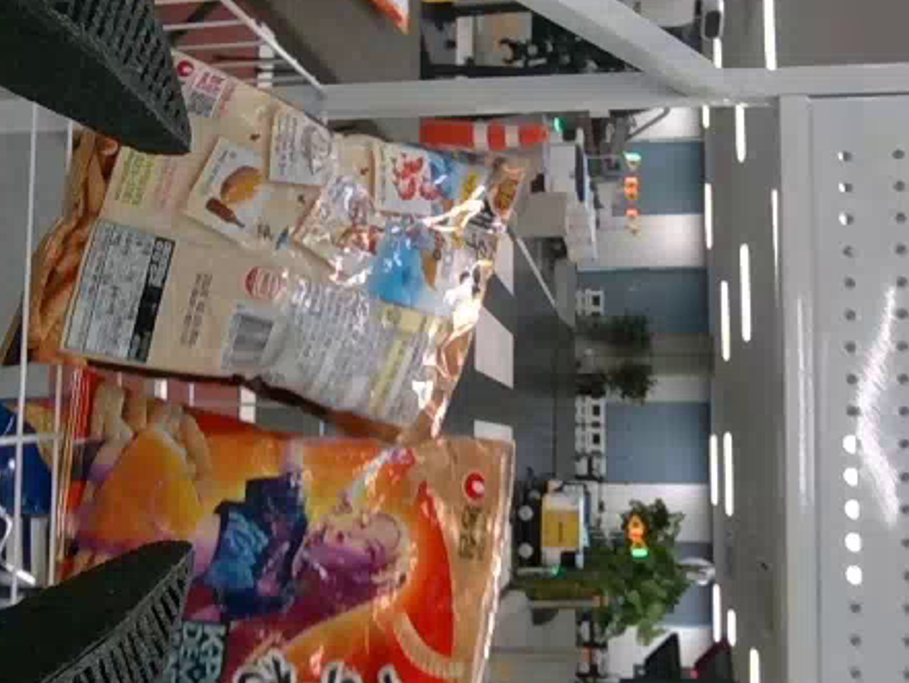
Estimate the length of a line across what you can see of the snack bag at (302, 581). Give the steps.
Real size ≈ 20.7 cm
Edges: (63, 542), (494, 613)
Size in the image = sqrt((494 - 63)^2 + (613 - 542)^2) = 437 px
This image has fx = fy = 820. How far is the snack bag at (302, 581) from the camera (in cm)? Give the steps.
Distance from the camera = focal length * real size / size in the image = 820 * 20.7 / 437 = 38.8 cm
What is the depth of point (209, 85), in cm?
36.4
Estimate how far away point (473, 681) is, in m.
0.393
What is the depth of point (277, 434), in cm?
38.9
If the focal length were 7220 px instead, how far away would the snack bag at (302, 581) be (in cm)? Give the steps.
Distance from the camera = focal length * real size / size in the image = 7220 * 20.7 / 437 = 342.0 cm
